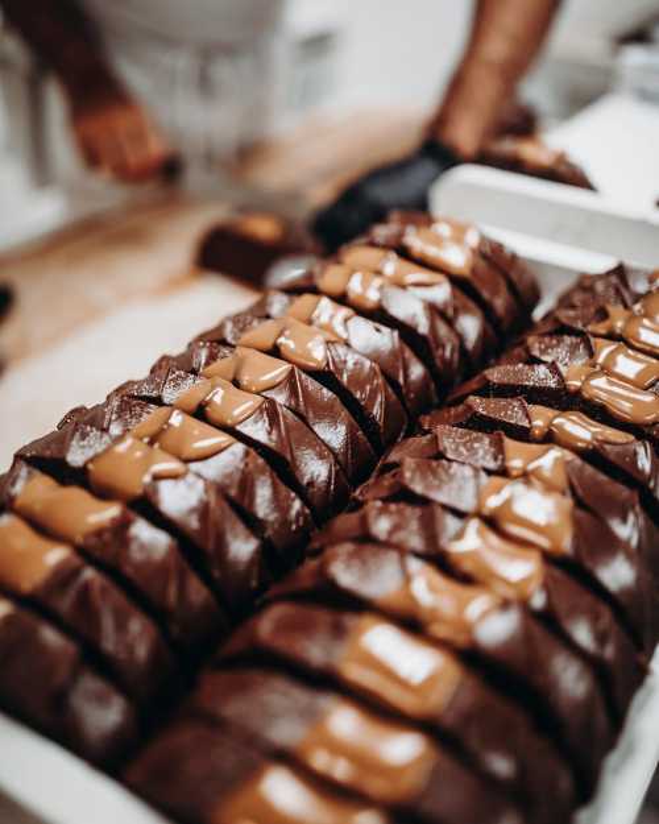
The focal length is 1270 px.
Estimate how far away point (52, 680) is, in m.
0.455
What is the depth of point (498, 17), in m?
1.163
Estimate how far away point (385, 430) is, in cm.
59.5
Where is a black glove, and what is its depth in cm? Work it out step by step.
Position in the image: (382, 194)
Opposite edges: (316, 235), (452, 152)
Apparent size = sqrt((452 - 316)^2 + (235 - 152)^2) = 159 px
True size: about 13.0 cm
Distance = focal length * true size / apparent size = 1270 * 13.0 / 159 = 103.8 cm
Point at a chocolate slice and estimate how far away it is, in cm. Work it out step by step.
Position in the image: (471, 634)
Opposite edges: (326, 550), (610, 729)
Apparent size = sqrt((610 - 326)^2 + (729 - 550)^2) = 336 px
True size: about 12.2 cm
Distance = focal length * true size / apparent size = 1270 * 12.2 / 336 = 46.1 cm
